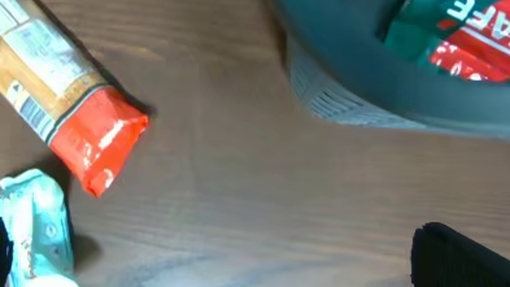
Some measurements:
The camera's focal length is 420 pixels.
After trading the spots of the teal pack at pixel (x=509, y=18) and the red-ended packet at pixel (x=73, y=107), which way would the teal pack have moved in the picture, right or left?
left

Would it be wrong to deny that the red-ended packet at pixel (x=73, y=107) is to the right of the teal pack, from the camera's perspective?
no

